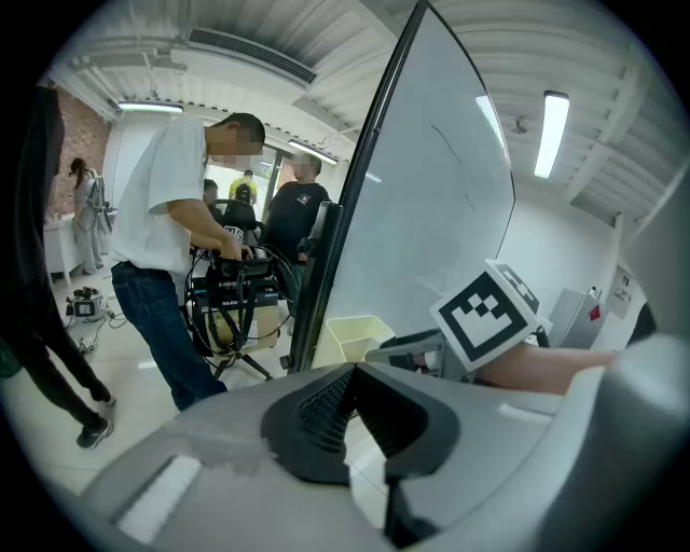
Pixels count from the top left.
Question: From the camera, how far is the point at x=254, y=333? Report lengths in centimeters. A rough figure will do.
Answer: 73 cm.

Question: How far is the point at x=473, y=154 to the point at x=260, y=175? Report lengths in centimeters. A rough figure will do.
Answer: 372 cm.

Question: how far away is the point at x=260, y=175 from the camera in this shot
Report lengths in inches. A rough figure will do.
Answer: 110 in.

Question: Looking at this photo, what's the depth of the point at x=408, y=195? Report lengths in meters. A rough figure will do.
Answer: 0.24 m.

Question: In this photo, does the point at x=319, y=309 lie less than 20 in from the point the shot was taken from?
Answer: Yes.

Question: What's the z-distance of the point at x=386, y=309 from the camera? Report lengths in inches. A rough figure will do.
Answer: 13 in.

